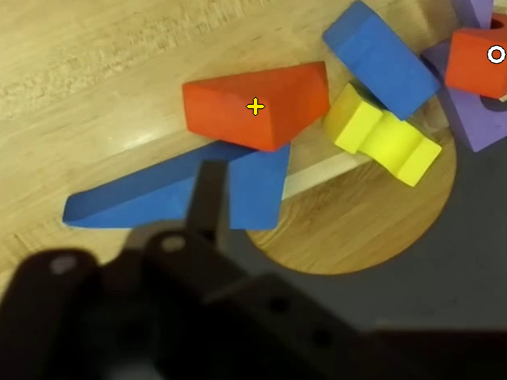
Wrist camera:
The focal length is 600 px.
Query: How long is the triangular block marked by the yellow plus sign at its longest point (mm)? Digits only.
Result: 103
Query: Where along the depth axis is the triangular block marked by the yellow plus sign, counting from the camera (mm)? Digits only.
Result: 384
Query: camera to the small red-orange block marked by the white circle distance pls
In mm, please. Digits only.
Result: 365
